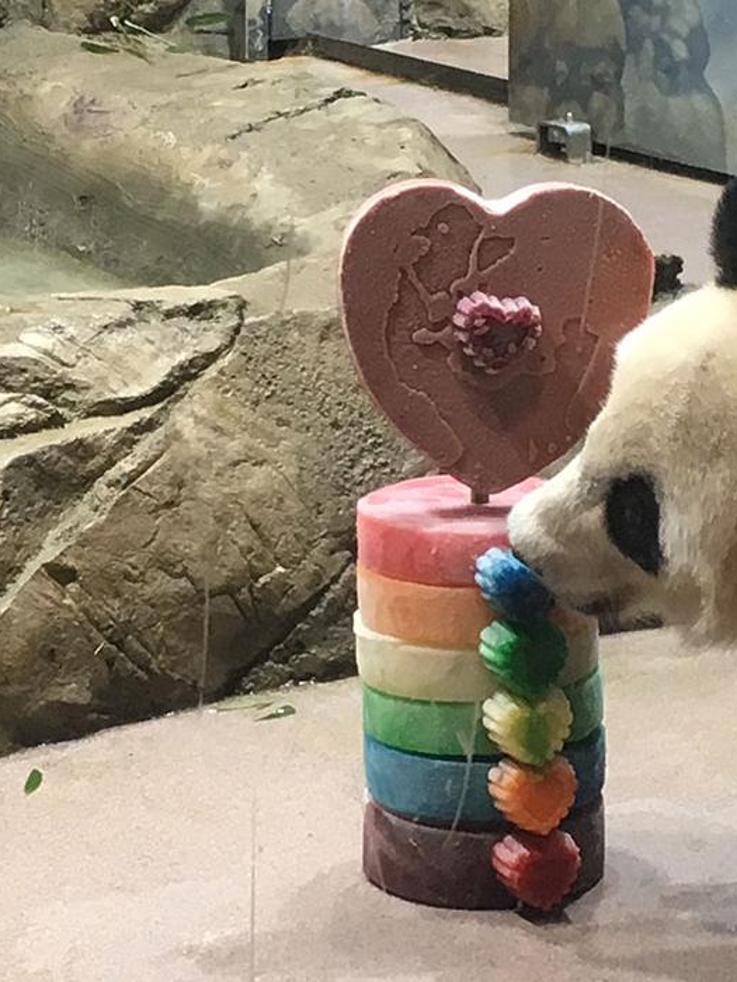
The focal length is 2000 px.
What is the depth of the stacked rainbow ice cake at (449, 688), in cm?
184.6
